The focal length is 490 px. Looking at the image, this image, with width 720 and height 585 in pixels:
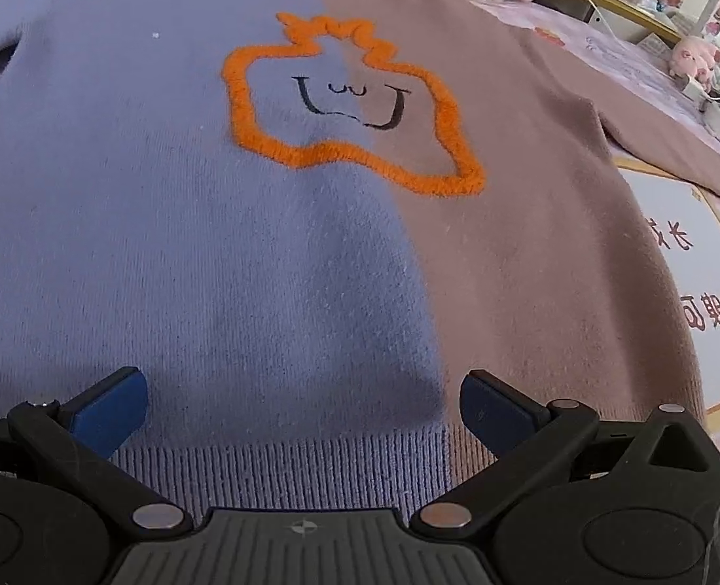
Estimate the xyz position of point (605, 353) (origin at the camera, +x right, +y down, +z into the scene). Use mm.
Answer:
(117, 30, 209)

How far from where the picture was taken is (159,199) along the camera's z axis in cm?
18.4

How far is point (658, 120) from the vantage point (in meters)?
0.397

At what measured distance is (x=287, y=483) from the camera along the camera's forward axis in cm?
14.2

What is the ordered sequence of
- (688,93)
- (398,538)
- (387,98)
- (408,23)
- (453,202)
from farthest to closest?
(688,93) → (408,23) → (387,98) → (453,202) → (398,538)

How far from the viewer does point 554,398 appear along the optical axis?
188 millimetres

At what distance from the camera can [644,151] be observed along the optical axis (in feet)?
1.124

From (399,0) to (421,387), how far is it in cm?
34.1

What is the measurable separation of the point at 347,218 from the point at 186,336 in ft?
0.256

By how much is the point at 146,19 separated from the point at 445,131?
0.200m

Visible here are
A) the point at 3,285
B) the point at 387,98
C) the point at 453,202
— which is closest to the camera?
the point at 3,285

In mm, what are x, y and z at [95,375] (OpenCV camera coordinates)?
(-85, 28, 141)

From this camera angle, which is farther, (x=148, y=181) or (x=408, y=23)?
(x=408, y=23)

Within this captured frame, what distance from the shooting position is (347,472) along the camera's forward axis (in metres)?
0.147

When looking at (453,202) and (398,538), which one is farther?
(453,202)

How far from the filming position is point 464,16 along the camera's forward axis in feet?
1.216

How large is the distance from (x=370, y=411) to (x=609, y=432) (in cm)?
8.6

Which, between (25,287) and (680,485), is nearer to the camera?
(680,485)

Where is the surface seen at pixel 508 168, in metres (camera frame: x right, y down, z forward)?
(0.086, -0.069, 0.262)

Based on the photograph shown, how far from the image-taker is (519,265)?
8.75 inches

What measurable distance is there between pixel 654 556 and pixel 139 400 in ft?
0.387

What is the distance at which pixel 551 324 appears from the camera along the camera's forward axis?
0.683 ft

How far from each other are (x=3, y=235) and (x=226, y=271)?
0.093m
